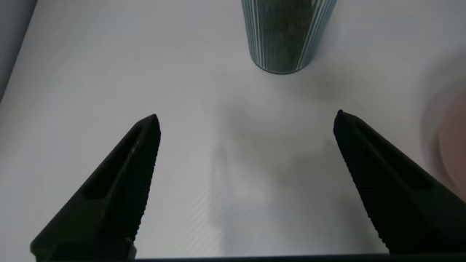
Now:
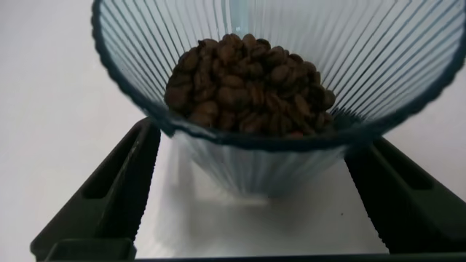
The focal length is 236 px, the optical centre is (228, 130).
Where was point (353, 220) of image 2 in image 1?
[332, 87]
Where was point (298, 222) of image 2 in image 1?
[301, 88]
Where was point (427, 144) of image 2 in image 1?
[382, 51]
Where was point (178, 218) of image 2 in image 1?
[234, 86]
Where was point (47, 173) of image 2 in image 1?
[159, 65]
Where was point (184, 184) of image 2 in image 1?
[238, 70]
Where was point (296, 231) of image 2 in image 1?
[300, 92]
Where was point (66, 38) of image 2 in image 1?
out of view
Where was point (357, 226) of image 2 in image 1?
[334, 90]
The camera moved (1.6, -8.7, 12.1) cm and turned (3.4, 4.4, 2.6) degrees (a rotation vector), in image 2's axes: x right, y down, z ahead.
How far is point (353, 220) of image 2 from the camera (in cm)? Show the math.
In image 1: (332, 87)
Lens distortion: small
Without the rotation = (332, 87) rotated by (-3.4, -4.4, -2.6) degrees = (309, 98)
Parallax in y = 98 - 220 = -122 px
Pixels from centre = 98 - 130 = -32 px
Depth = (focal length * move down - pixels from centre * move ahead) / parallax = (236 * (-8.7) - (-32) * 12.1) / (-122) = (-2053.2 - (-387.2)) / (-122) = -1666 / (-122) = 13.7 cm
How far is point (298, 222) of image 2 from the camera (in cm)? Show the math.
In image 1: (301, 88)
Lens distortion: small
Without the rotation = (301, 88) rotated by (-3.4, -4.4, -2.6) degrees = (279, 100)
Parallax in y = 100 - 222 = -122 px
Pixels from centre = 100 - 130 = -30 px
Depth = (focal length * move down - pixels from centre * move ahead) / parallax = (236 * (-8.7) - (-30) * 12.1) / (-122) = (-2053.2 - (-363)) / (-122) = -1690.2 / (-122) = 13.9 cm
